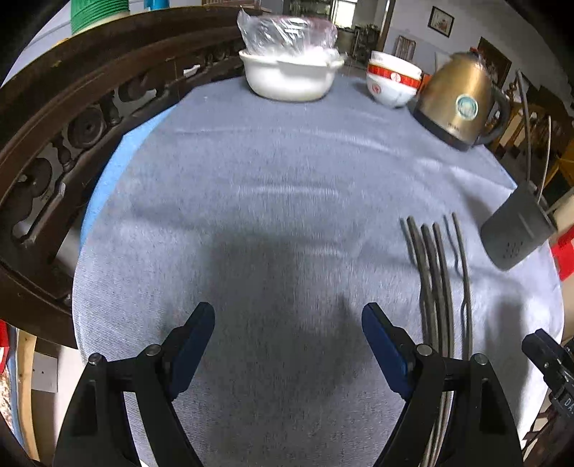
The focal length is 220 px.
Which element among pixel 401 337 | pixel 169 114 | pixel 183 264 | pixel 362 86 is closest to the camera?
pixel 401 337

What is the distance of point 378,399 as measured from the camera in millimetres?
115

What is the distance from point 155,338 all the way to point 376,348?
13.7 cm

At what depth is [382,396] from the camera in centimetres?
11.6

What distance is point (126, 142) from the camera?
226 millimetres

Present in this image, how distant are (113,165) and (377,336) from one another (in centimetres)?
32.1

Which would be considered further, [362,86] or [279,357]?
[362,86]

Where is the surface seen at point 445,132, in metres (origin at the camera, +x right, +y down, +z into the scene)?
(0.316, -0.225, 0.307)

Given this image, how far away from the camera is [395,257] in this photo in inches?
6.83

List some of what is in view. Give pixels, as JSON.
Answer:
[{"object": "gold kettle", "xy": [456, 104]}, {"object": "dark carved wooden rail", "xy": [72, 119]}]

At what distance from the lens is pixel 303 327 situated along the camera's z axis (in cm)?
13.9

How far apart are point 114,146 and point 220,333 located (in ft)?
1.003

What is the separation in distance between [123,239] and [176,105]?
274mm

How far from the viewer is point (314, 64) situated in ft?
0.765

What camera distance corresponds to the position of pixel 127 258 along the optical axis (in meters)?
0.148

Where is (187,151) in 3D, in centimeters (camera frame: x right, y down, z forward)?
(-11.5, -11.1, 22.1)

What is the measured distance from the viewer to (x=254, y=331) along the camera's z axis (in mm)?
135

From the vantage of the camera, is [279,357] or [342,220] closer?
[279,357]
